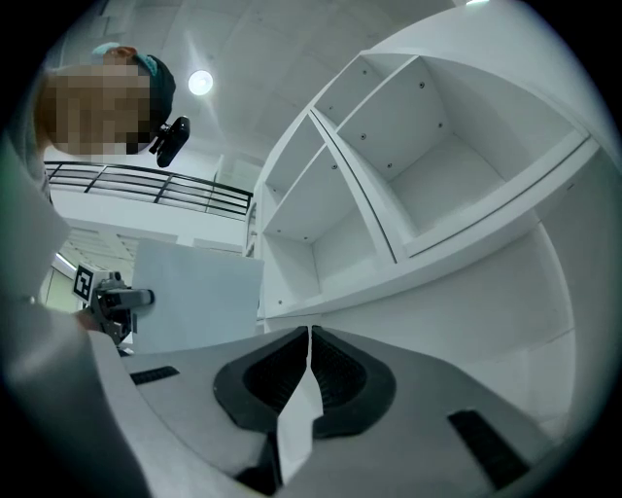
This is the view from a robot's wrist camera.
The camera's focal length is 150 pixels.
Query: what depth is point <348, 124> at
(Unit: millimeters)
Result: 253 mm
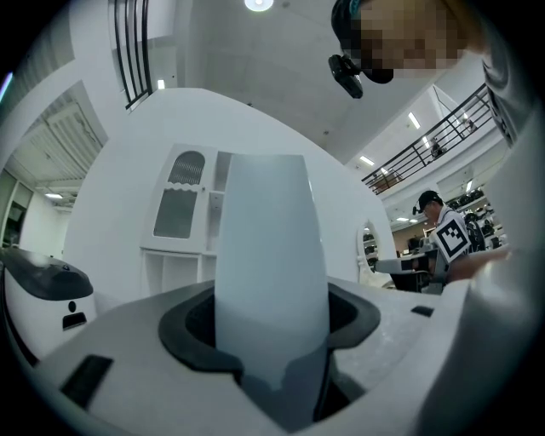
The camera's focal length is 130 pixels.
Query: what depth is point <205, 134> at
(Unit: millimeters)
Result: 1056 mm
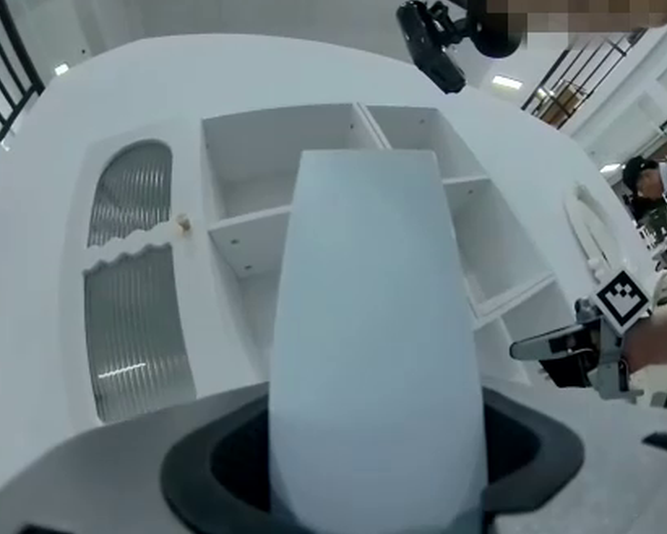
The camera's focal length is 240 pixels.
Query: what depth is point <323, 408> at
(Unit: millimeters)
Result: 83 mm
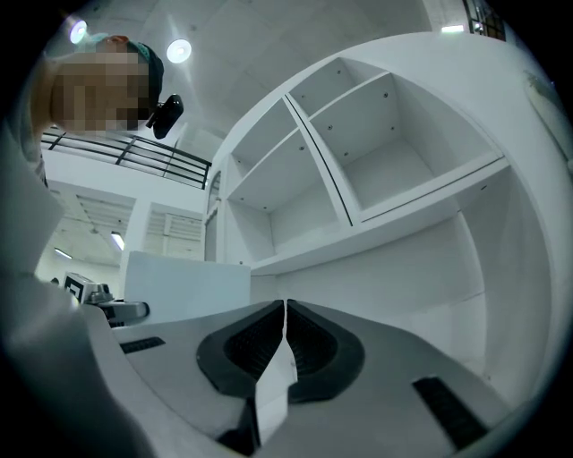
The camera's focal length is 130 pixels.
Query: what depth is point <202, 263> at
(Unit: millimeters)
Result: 219 mm
